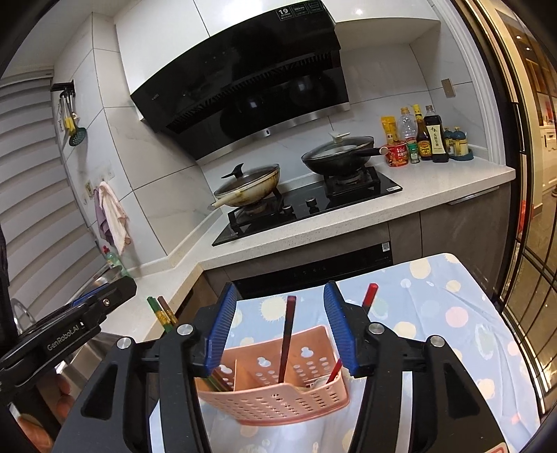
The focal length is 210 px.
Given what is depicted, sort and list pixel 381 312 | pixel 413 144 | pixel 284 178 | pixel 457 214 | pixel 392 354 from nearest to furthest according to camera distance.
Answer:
1. pixel 392 354
2. pixel 381 312
3. pixel 457 214
4. pixel 413 144
5. pixel 284 178

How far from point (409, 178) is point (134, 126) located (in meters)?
1.196

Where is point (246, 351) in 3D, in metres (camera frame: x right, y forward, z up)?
(-0.042, 0.242, -0.147)

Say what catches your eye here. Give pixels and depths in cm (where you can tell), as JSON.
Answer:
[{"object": "chopsticks", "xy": [286, 340]}, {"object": "pink utensil basket", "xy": [279, 401], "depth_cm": 19.5}]

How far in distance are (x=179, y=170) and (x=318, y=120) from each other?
775 millimetres

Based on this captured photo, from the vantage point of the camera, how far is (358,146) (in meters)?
0.706

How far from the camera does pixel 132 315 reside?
0.567 metres

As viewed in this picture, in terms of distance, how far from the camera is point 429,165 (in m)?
0.774

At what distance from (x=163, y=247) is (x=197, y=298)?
26.6 cm

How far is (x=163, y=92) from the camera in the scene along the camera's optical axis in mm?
678

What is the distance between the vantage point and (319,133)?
1.051 m

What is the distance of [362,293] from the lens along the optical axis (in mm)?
417

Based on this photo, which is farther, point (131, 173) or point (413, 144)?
point (413, 144)

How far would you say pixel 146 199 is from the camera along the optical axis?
751mm

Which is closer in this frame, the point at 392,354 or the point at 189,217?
the point at 392,354

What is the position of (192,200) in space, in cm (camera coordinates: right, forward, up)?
(-46.4, 107.0, 17.8)

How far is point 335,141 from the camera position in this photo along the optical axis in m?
0.791

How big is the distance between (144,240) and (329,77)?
1.084 metres
